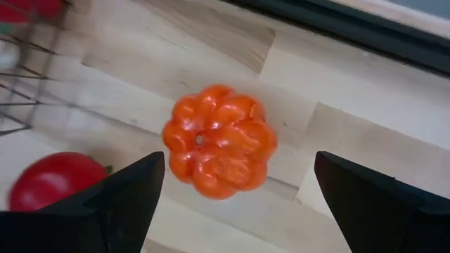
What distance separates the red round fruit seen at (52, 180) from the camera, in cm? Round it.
About 16 cm.
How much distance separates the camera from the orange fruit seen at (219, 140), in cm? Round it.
About 14 cm.
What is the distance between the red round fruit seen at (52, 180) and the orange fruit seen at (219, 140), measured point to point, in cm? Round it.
About 13 cm.
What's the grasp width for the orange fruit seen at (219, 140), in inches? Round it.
About 3 in.
